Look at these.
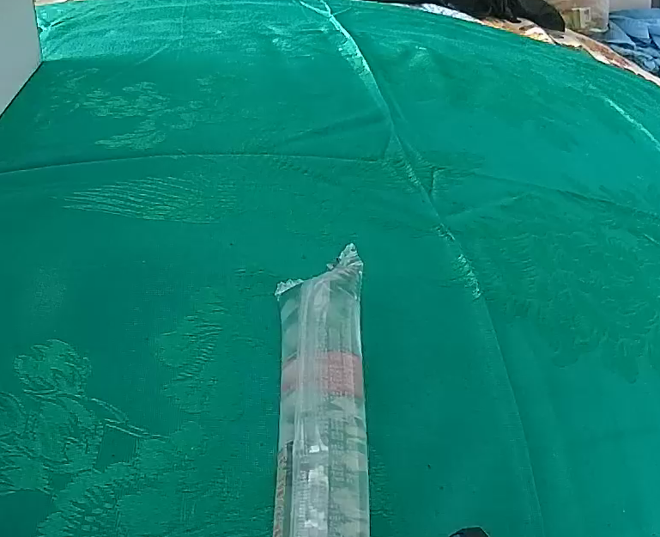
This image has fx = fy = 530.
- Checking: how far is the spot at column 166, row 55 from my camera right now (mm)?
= 307
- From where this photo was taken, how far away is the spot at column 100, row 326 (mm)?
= 140
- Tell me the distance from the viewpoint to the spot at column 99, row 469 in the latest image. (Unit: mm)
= 108
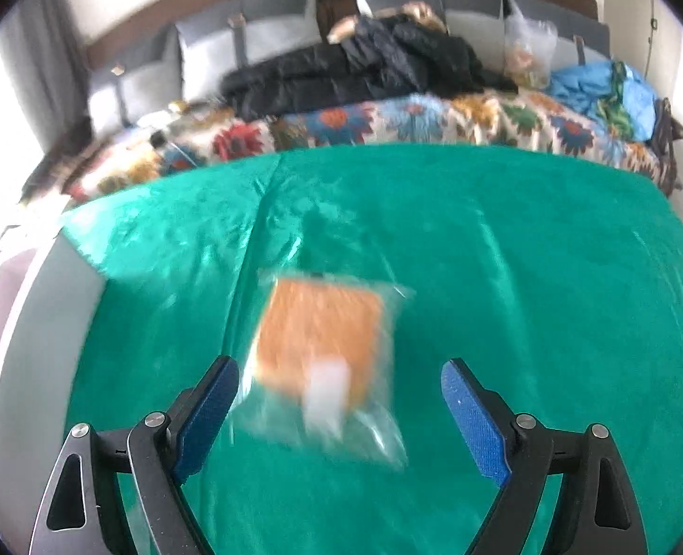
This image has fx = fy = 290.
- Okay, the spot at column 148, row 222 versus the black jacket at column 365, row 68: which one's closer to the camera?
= spot at column 148, row 222
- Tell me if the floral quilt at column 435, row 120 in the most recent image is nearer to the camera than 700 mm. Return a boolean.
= True
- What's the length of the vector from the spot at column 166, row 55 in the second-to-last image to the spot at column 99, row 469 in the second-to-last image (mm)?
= 275
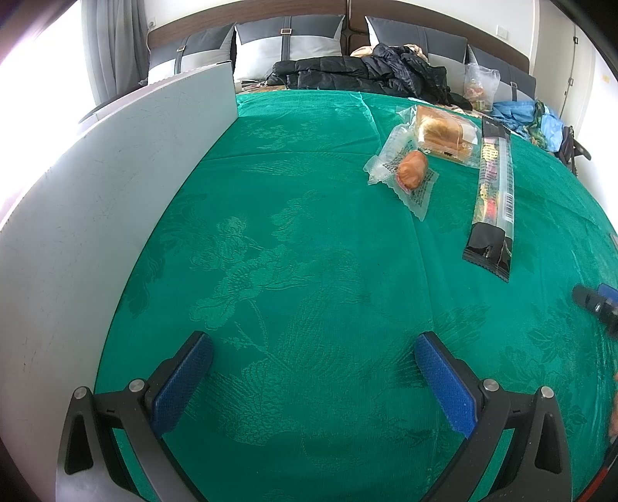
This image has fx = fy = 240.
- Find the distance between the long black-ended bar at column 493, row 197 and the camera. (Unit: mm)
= 149
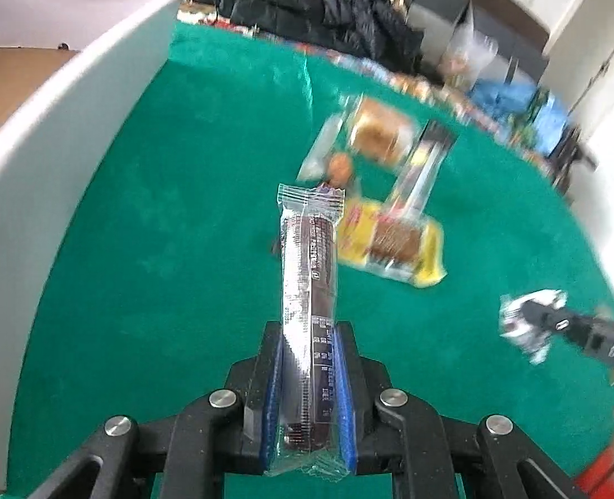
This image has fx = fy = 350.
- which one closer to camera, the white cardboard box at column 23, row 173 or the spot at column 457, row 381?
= white cardboard box at column 23, row 173
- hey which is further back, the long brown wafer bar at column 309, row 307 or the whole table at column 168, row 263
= whole table
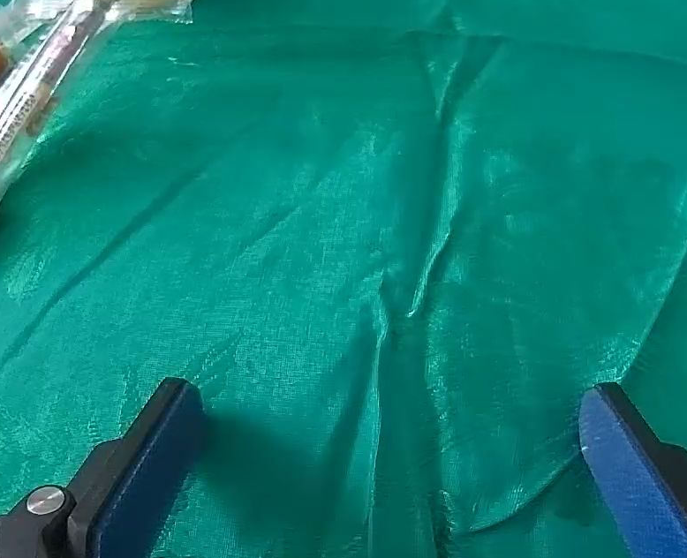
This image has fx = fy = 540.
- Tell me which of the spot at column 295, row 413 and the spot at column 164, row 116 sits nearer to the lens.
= spot at column 295, row 413
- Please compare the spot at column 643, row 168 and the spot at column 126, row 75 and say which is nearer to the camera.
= spot at column 643, row 168
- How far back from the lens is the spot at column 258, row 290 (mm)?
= 140
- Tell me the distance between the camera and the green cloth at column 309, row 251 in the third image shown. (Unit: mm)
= 146
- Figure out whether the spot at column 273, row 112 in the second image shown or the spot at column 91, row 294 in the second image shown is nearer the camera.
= spot at column 91, row 294 in the second image shown
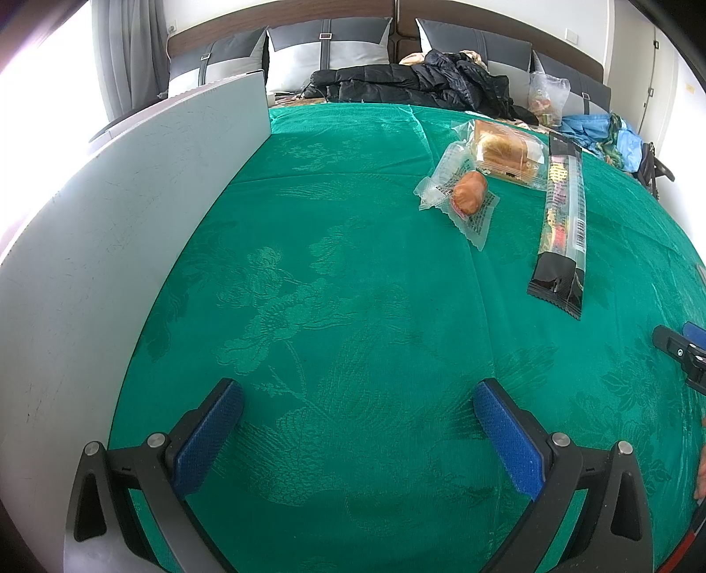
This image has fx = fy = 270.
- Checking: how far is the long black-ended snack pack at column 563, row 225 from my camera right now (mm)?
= 149
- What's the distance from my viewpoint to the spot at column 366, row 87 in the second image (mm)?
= 625
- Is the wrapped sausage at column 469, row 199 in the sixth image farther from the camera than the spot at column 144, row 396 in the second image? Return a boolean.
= False
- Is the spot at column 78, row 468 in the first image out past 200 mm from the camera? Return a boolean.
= False
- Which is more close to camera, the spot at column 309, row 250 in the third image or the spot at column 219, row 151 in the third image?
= spot at column 309, row 250 in the third image
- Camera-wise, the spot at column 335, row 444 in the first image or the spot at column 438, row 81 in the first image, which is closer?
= spot at column 335, row 444 in the first image
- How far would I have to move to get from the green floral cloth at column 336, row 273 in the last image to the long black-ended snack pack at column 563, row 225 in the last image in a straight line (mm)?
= 166
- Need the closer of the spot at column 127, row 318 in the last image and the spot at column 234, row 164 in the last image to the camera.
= spot at column 127, row 318 in the last image
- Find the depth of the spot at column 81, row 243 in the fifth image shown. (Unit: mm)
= 153
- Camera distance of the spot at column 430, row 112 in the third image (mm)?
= 216
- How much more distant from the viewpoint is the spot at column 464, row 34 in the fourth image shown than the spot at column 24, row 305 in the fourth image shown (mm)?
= 1020
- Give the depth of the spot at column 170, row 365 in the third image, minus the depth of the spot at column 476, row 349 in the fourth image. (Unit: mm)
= -195
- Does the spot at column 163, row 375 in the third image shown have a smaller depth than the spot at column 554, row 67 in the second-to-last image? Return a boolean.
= True
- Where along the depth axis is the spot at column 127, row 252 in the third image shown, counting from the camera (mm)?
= 130
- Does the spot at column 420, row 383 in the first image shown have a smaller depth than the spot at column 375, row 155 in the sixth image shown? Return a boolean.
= True
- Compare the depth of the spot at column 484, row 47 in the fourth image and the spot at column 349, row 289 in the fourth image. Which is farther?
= spot at column 484, row 47 in the fourth image
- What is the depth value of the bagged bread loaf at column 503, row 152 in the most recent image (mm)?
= 206
